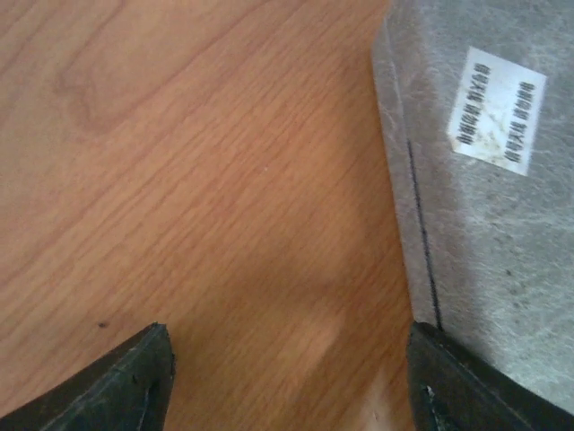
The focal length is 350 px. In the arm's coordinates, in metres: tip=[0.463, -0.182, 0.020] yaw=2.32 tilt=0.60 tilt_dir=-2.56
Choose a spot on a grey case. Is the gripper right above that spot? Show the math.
Grey case: pixel (484, 179)
Going straight down, the gripper lands at: (286, 340)
Error right in the image ≈ 0.040 m
Error up in the image ≈ 0.040 m
Image right, in the arm's axes = (cos(yaw), sin(yaw)) = (cos(2.32), sin(2.32)) = (-0.681, 0.732)
Image up, in the arm's axes = (-sin(yaw), cos(yaw)) = (-0.732, -0.681)
Move = error right × image right + error up × image up = 0.040 × (-0.681, 0.732) + 0.040 × (-0.732, -0.681) = (-0.057, 0.002) m
New position = tip + move = (0.463, -0.182) + (-0.057, 0.002) = (0.406, -0.180) m
Length of the move = √((-0.057)² + 0.002²) = 0.057 m
Lined up (within 0.02 m)? 0.057 ≥ 0.02, so no
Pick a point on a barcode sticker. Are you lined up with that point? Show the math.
Barcode sticker: pixel (496, 110)
Going straight down, the gripper lands at: (286, 340)
Error right in the image ≈ 0.045 m
Error up in the image ≈ 0.057 m
Image right, in the arm's axes = (cos(yaw), sin(yaw)) = (cos(2.32), sin(2.32)) = (-0.681, 0.732)
Image up, in the arm's axes = (-sin(yaw), cos(yaw)) = (-0.732, -0.681)
Move = error right × image right + error up × image up = 0.045 × (-0.681, 0.732) + 0.057 × (-0.732, -0.681) = (-0.072, -0.006) m
New position = tip + move = (0.463, -0.182) + (-0.072, -0.006) = (0.391, -0.188) m
Length of the move = √((-0.072)² + (-0.006)²) = 0.072 m
Lined up (within 0.02 m)? 0.072 ≥ 0.02, so no
